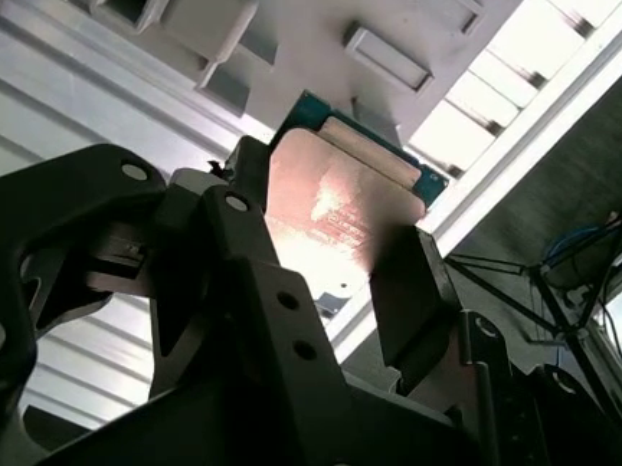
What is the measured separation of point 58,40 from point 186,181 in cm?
30.1

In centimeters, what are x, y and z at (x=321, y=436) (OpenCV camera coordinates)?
(0.1, 2.4, 6.6)

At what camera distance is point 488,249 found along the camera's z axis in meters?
1.477

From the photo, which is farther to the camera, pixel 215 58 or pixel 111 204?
pixel 215 58

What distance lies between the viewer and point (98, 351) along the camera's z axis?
0.506 metres

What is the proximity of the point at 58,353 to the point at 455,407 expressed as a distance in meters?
0.489

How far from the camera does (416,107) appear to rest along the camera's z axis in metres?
0.379

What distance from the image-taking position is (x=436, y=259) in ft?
0.468

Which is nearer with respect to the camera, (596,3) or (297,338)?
(297,338)

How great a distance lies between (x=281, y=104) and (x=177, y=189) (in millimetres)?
276

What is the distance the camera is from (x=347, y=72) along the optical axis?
1.204 feet

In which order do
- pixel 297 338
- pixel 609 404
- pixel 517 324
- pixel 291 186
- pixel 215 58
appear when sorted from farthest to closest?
pixel 517 324 → pixel 609 404 → pixel 215 58 → pixel 291 186 → pixel 297 338

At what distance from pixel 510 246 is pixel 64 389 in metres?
1.202

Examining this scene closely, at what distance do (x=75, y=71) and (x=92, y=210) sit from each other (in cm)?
32.2

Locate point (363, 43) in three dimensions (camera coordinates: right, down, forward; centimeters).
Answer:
(3.1, -11.4, 34.8)

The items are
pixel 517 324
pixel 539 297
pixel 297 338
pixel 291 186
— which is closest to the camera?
pixel 297 338

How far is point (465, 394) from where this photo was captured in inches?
3.79

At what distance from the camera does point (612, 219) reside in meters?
1.414

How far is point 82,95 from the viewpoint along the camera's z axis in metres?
0.380

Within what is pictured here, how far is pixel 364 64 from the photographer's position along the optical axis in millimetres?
352

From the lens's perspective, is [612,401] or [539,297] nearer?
[612,401]

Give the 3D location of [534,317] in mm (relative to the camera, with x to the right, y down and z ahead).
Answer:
(465, 176, 1199)

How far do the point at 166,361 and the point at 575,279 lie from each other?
1525 mm
